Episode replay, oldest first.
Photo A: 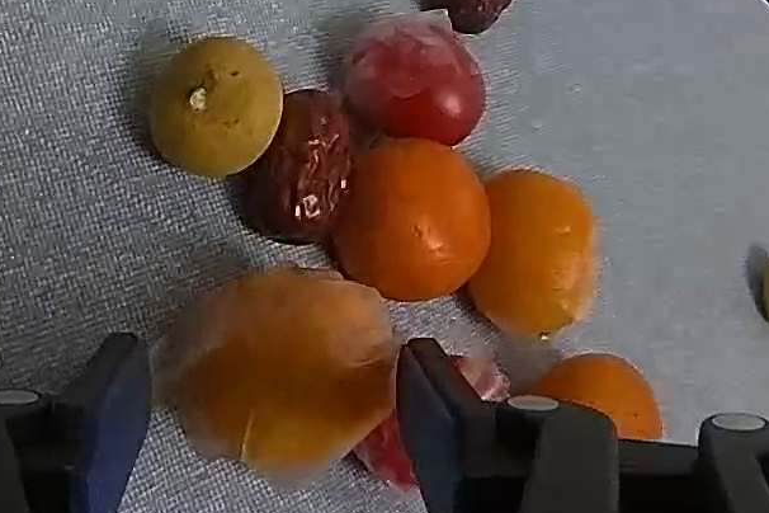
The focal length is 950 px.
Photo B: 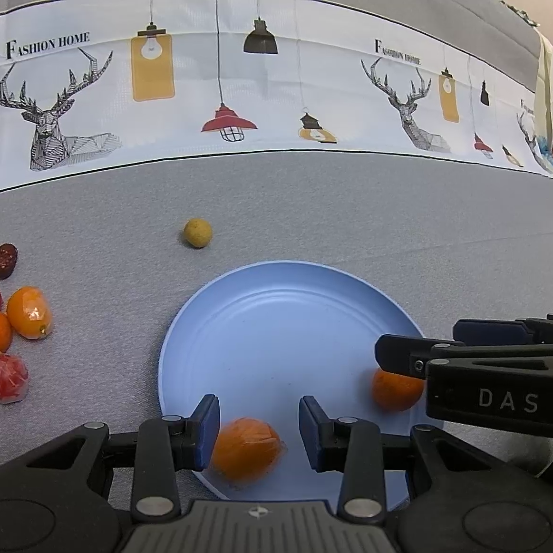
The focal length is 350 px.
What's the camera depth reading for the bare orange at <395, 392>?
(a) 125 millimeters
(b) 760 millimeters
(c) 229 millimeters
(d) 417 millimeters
c

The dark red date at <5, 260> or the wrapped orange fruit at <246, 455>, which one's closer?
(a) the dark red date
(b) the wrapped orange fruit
b

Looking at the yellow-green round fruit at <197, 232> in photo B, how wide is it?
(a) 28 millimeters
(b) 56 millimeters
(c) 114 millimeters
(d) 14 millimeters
a

